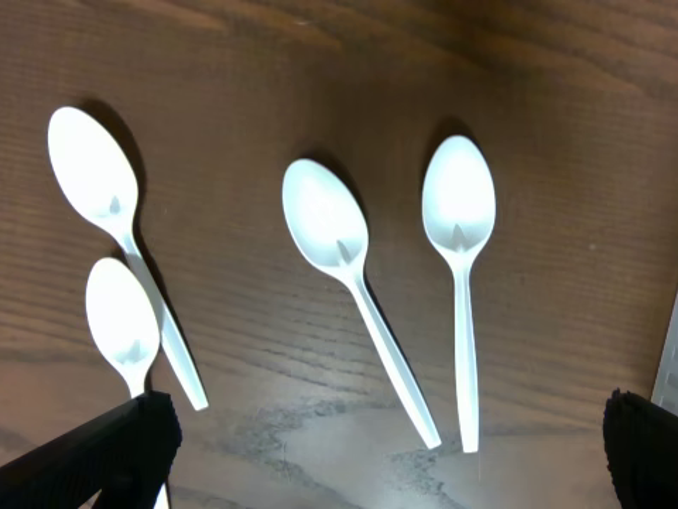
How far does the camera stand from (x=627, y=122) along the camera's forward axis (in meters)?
0.228

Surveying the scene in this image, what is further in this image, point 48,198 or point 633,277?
point 48,198

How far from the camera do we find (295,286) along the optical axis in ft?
0.817

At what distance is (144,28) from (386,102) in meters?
0.132

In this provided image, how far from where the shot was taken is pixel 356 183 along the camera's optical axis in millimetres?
243

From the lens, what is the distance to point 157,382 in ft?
0.852

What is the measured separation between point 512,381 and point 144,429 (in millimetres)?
203

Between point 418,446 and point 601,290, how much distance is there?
0.427ft

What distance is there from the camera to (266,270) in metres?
0.250

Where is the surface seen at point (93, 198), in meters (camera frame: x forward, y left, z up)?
(0.248, 0.125, 0.029)

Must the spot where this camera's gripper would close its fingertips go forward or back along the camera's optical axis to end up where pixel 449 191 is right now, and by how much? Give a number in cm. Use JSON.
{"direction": "forward", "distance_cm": 13.2}

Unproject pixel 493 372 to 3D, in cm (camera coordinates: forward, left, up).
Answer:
(24.1, -8.4, -6.4)

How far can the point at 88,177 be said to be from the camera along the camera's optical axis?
246 millimetres

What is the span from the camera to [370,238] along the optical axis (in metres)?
0.244

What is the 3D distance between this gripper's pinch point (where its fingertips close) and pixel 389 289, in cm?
15.1

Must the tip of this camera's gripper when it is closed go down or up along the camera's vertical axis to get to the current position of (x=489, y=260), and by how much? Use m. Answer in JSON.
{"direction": "up", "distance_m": 0.031}

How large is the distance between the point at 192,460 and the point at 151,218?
134 millimetres

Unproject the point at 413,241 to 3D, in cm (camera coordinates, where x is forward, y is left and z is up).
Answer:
(24.2, -4.0, 0.7)

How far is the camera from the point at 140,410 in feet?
0.288

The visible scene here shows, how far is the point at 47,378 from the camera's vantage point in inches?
10.43

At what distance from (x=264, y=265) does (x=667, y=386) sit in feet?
0.725

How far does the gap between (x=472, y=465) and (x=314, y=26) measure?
25.1 centimetres

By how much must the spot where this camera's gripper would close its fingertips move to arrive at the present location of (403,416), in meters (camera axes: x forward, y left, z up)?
(0.152, -0.027, -0.054)

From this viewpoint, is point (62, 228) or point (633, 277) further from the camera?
point (62, 228)

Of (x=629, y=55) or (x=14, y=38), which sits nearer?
(x=629, y=55)
